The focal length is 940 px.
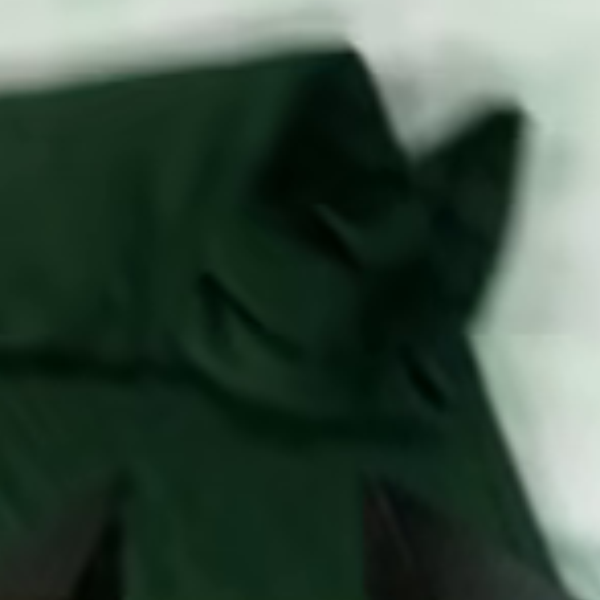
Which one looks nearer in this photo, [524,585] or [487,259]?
[524,585]

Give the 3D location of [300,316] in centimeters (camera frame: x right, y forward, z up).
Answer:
(0.0, 32.1, -0.6)

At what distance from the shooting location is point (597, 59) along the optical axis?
28.4 centimetres

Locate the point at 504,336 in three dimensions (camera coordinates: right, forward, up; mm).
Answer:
(67, 314, -12)

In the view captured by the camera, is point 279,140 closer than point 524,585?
No

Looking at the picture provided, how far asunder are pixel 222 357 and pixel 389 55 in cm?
11.8

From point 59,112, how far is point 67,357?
97 mm

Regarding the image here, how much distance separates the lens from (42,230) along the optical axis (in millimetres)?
362

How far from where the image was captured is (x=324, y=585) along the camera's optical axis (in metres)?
0.33

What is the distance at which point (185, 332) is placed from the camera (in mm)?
340

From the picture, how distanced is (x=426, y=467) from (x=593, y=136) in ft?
0.39

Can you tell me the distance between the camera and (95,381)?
0.36 metres

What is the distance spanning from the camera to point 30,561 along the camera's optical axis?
14.4 cm

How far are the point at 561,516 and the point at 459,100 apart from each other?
5.58 inches

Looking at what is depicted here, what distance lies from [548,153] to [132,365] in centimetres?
16.6

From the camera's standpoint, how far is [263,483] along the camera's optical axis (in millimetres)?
334

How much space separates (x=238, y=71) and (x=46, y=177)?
0.297 ft

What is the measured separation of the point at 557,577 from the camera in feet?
1.05

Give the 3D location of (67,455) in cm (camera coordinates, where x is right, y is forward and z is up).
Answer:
(-9.1, 35.9, -6.1)

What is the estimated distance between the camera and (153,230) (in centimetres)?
34.6

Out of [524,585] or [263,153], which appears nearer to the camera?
[524,585]
